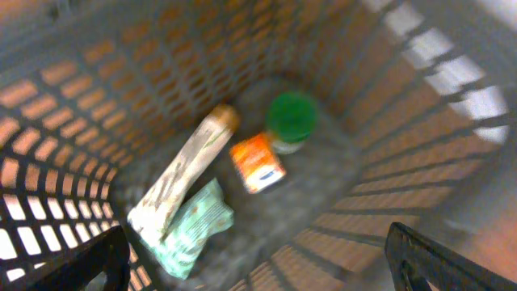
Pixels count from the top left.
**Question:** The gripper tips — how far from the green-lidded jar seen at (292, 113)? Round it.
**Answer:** 11 inches in a straight line.

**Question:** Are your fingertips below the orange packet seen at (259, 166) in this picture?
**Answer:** Yes.

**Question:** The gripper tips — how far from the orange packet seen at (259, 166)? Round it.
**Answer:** 11 inches in a straight line.

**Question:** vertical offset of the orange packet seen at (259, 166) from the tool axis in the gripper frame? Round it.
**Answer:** It's 5 inches down in the gripper's frame.

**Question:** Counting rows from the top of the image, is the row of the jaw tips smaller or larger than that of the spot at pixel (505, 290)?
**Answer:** The row number is smaller for the jaw tips.

